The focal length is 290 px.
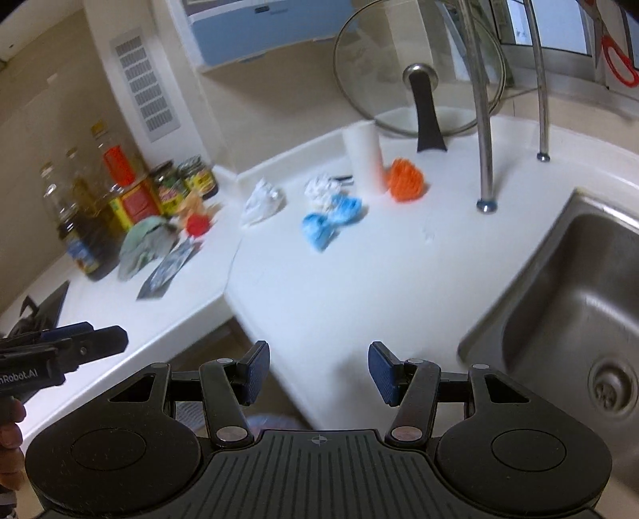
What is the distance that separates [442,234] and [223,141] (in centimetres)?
39.5

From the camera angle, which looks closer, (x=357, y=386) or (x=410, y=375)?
(x=410, y=375)

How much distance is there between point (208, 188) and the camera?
64.3 centimetres

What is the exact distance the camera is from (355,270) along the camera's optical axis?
1.023ft

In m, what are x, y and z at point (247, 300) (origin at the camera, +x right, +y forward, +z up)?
(-0.075, 0.327, -0.026)

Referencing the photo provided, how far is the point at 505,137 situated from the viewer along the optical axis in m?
0.46

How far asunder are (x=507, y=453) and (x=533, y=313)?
0.34 meters

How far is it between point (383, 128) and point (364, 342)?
20.60 inches

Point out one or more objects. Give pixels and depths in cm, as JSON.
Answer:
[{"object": "steel sink", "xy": [567, 310], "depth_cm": 35.6}, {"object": "blue wrapper", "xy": [333, 217], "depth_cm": 37.6}]

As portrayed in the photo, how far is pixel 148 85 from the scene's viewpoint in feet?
1.67

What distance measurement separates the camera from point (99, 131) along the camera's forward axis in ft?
1.54

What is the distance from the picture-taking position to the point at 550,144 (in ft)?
1.26

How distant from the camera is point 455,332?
21.9cm

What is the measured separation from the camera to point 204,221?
50.6cm

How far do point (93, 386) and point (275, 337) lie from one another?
0.27 metres

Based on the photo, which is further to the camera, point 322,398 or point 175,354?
point 175,354

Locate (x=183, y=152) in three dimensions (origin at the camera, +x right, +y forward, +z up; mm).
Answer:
(-317, 636, 301)

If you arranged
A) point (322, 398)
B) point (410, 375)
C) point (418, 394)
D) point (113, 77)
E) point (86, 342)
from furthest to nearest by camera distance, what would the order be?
1. point (113, 77)
2. point (322, 398)
3. point (86, 342)
4. point (410, 375)
5. point (418, 394)
